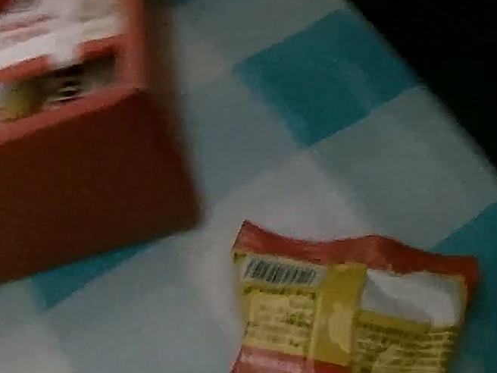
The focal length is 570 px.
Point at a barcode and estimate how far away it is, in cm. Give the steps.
Position in the image: (278, 272)
Endpoints: (246, 268), (316, 279)
Span in the image = √((316 − 246)² + (279 − 268)²) = 71 px
Real span ≈ 2.0 cm
Depth = focal length × real span ÷ span in the image = 570 × 2.0 ÷ 71 = 16.1 cm
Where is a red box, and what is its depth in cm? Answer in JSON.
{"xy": [84, 177], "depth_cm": 14.3}
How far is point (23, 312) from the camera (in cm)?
17.4
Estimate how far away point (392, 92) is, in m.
0.201
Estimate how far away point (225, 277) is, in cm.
17.4
